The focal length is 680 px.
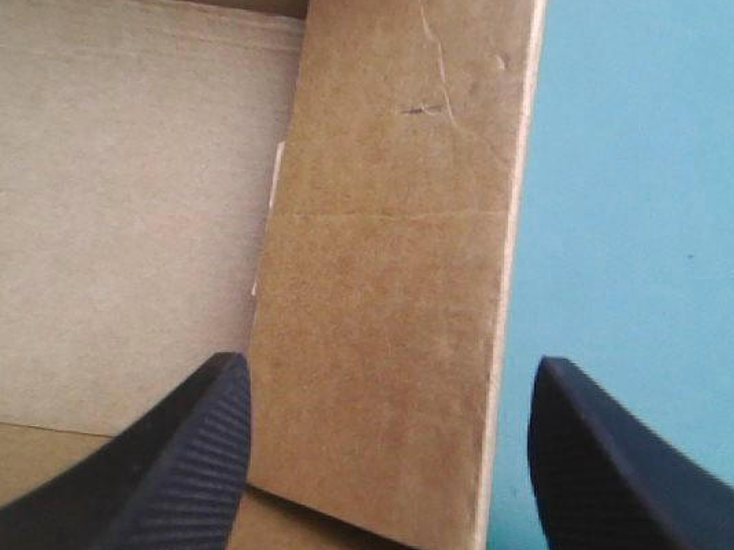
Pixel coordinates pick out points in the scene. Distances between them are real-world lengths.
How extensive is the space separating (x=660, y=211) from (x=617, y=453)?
219mm

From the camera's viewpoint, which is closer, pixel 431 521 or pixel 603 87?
pixel 431 521

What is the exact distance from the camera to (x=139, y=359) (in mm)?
272

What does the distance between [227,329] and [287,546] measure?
0.10 m

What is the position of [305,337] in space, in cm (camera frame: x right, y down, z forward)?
(-2.1, 2.1, 22.9)

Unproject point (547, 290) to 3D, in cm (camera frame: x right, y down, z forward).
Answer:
(7.4, 0.6, 27.8)

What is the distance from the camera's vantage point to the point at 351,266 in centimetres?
21.7

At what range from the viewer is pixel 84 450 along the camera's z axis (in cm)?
25.5

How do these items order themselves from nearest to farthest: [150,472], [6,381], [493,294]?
[150,472] → [493,294] → [6,381]

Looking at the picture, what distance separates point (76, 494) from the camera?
0.08m

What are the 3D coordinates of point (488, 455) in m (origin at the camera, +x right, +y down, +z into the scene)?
(0.030, 0.044, 0.171)

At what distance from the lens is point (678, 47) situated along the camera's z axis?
0.28 m

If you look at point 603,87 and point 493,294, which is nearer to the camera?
point 493,294

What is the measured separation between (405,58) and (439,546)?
140 millimetres

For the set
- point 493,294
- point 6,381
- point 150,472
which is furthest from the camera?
point 6,381

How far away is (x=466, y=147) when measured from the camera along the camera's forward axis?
0.19 metres

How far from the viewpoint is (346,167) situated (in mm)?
226

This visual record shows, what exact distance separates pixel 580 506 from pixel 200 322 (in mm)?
201

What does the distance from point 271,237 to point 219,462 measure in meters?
0.15

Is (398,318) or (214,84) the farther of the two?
(214,84)

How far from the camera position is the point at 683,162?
0.928 ft

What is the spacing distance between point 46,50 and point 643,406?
282mm

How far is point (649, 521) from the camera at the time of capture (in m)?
0.07
